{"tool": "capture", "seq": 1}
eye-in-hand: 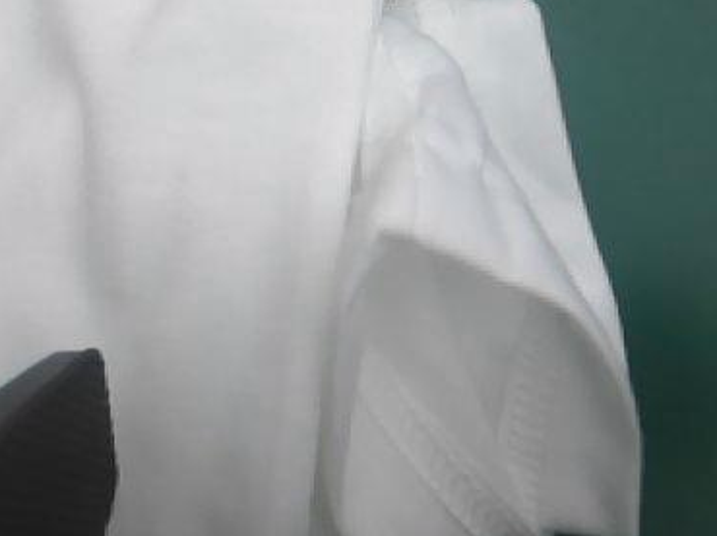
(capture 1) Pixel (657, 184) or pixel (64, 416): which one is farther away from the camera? pixel (657, 184)
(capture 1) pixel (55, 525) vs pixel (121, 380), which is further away pixel (121, 380)
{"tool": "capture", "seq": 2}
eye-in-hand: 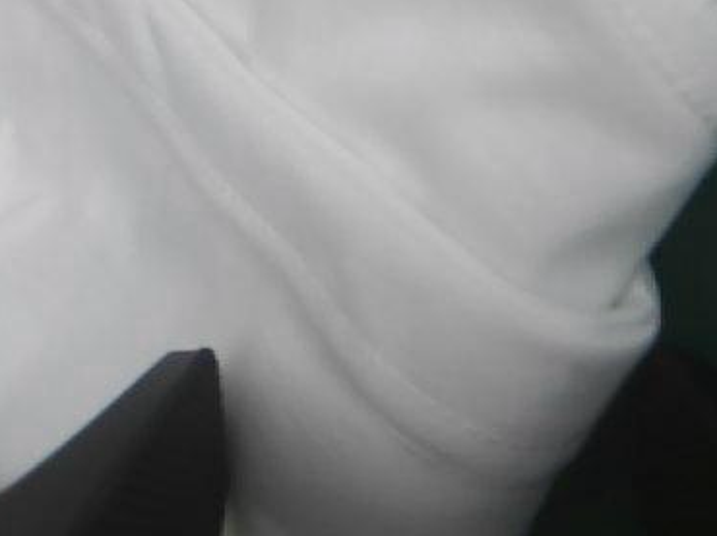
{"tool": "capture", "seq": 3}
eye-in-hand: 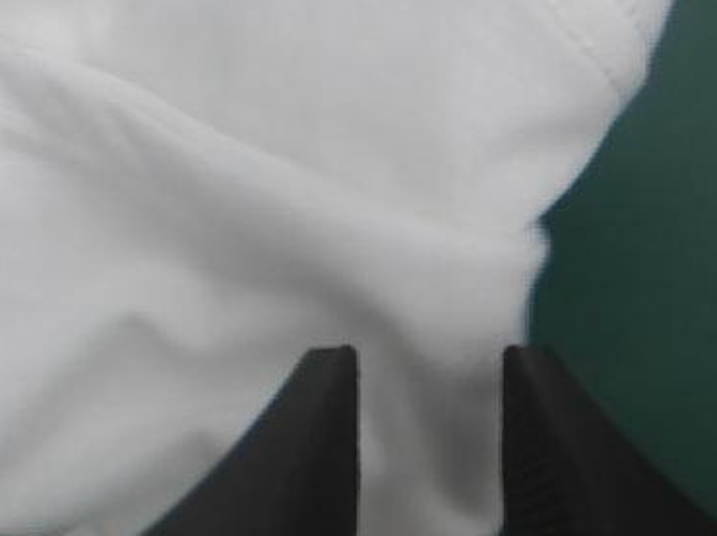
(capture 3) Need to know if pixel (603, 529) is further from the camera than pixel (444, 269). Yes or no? no
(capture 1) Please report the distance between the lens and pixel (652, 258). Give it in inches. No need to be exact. 7
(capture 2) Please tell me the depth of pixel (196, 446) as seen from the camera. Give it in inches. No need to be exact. 4
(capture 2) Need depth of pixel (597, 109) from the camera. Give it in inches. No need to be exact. 4
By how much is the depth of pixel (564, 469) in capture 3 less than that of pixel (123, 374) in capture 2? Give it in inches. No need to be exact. 2
